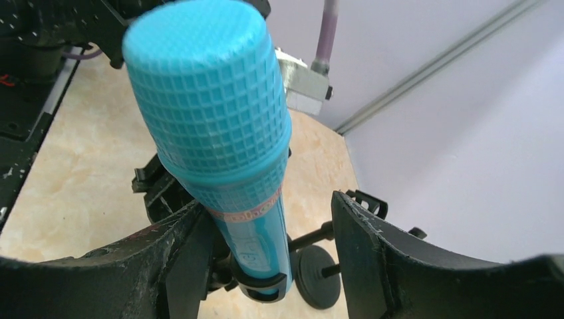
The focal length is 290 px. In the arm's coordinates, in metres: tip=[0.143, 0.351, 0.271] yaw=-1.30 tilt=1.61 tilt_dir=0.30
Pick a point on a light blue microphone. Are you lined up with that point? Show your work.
Light blue microphone: at (200, 58)
Where the gripper would land if lowered vertically: (99, 310)
Offset right in the picture: about -0.074 m (measured in the arm's xy plane; from this camera angle, the point appears right of the landing spot)
Offset up in the picture: about -0.028 m (measured in the arm's xy plane; from this camera angle, the point appears above the landing spot)
Picture right, in the arm's axes = (cos(yaw), sin(yaw)) = (cos(-1.30), sin(-1.30)) = (0.267, -0.964)
Picture up, in the arm's axes = (-sin(yaw), cos(yaw)) = (0.964, 0.267)
Move = offset right * picture right + offset up * picture up = -0.074 * (0.267, -0.964) + (-0.028) * (0.964, 0.267) = (-0.047, 0.064) m
Target = tip + move = (0.143, 0.351) + (-0.047, 0.064) = (0.096, 0.415) m
Distance to move = sqrt((-0.047)^2 + 0.064^2) = 0.079 m
Lined up (within 0.02 m)? 0.079 >= 0.02, so no
